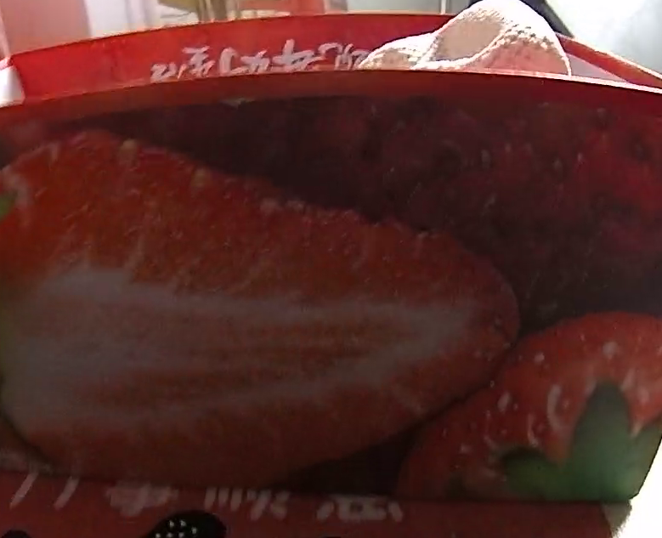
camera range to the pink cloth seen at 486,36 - 215 millimetres
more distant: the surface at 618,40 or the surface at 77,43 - the surface at 618,40
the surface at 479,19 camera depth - 228 millimetres
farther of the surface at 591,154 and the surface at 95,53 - the surface at 95,53
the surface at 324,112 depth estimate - 141 millimetres
